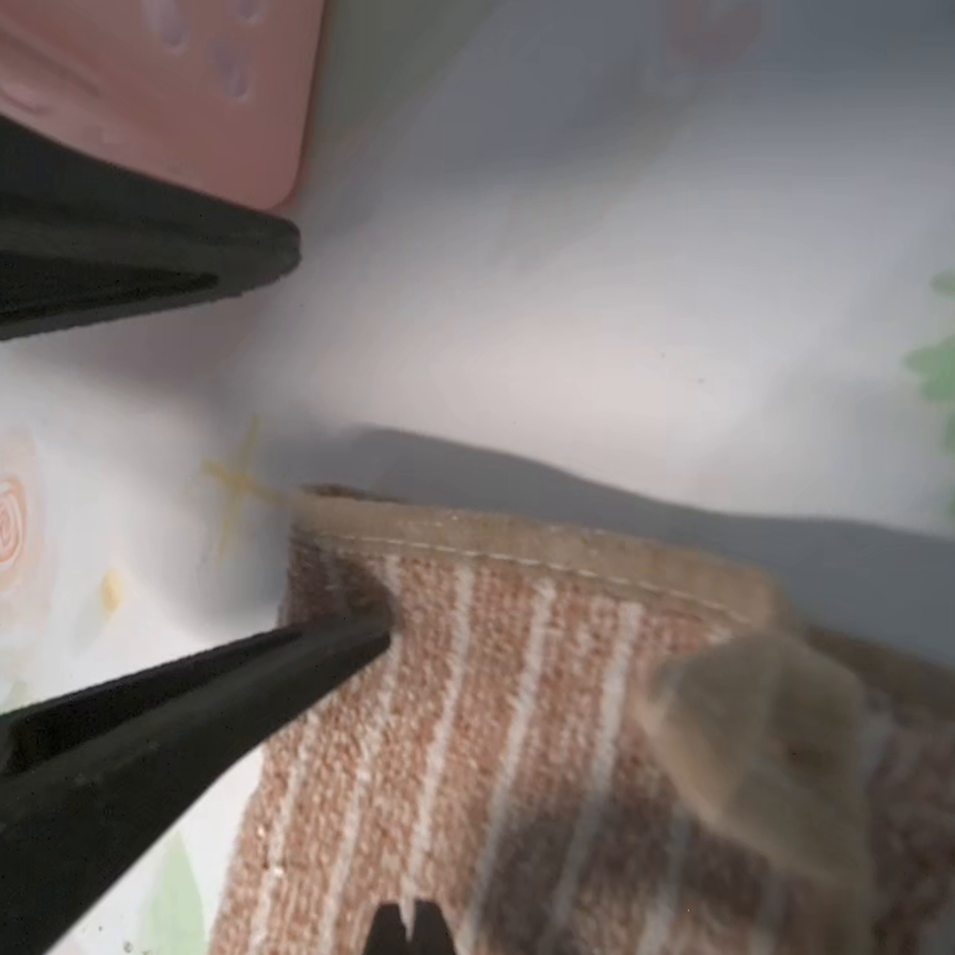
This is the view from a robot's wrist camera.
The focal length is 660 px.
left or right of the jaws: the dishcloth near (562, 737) right
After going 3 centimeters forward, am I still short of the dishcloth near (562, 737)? no
